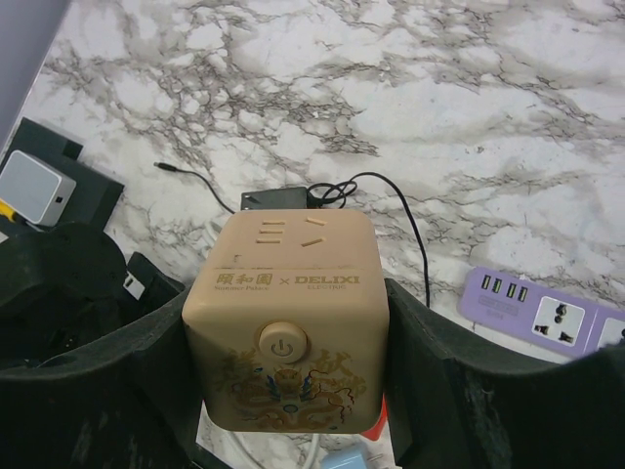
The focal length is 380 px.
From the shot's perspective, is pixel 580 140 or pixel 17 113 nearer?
pixel 580 140

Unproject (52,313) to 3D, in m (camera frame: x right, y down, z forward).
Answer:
(-0.169, 0.049, 0.242)

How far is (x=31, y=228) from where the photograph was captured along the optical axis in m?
0.51

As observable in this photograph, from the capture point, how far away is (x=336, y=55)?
45.2 cm

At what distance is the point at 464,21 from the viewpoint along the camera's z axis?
0.41 m

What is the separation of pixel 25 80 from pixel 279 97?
0.47 metres

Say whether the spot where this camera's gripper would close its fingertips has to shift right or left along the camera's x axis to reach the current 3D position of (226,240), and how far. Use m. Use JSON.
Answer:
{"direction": "left", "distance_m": 0.023}

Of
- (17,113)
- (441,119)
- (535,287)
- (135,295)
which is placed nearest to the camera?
(535,287)

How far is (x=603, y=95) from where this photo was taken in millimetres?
366

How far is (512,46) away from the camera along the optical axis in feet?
1.30

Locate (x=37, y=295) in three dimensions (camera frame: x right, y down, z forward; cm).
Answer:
(-16.3, 3.4, 22.1)

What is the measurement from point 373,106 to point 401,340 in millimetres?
371

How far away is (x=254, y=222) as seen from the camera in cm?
13.6

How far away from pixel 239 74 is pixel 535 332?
437 millimetres

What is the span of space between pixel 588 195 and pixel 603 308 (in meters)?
0.11

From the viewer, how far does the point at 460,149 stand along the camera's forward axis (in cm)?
39.7

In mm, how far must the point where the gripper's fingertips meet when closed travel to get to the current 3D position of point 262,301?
50

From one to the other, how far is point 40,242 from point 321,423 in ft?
0.68

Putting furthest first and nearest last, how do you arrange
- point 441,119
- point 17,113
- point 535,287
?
point 17,113
point 441,119
point 535,287

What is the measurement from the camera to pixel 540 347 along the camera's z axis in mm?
349

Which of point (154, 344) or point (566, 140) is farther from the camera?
point (566, 140)

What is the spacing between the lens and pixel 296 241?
0.12 metres

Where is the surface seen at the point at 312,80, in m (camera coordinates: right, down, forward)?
(-0.004, -0.187, 0.456)

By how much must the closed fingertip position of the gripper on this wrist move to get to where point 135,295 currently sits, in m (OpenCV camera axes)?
(-0.164, 0.036, 0.210)

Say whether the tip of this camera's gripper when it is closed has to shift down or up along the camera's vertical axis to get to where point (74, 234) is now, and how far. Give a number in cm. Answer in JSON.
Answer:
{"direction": "up", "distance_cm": 2.1}

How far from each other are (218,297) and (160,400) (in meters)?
0.03

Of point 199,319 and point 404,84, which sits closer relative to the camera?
point 199,319
